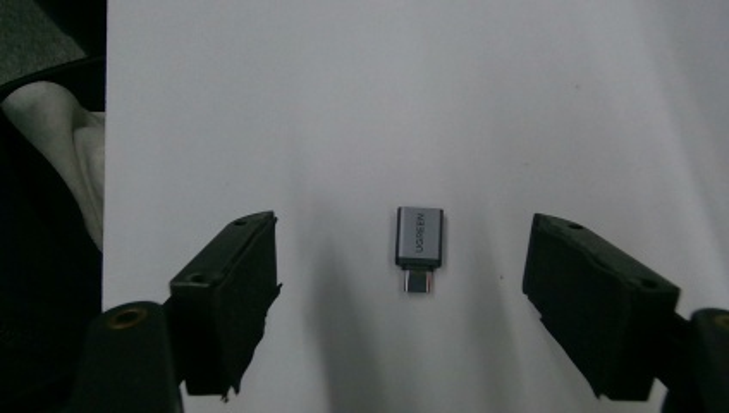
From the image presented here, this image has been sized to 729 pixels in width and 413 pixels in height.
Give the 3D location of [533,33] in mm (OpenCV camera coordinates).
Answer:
(63, -64, 137)

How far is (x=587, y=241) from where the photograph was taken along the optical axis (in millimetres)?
77

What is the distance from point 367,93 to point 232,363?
3.95 inches

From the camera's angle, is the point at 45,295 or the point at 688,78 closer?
the point at 688,78

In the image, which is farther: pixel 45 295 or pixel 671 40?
pixel 45 295

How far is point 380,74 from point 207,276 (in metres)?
0.100

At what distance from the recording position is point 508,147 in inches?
5.06

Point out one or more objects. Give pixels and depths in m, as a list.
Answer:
- small grey USB adapter (418,246): 0.117 m

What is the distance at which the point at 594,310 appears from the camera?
0.233 feet

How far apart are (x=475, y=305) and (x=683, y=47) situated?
119mm

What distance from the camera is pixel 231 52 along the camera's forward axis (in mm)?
144

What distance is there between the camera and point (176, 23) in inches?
5.84

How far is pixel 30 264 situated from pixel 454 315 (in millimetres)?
172

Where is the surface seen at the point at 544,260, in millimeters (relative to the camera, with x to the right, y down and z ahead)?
(42, 13, 87)

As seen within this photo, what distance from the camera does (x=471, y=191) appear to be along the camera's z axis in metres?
0.126

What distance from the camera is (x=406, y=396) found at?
0.114 meters

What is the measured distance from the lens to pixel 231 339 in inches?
2.71
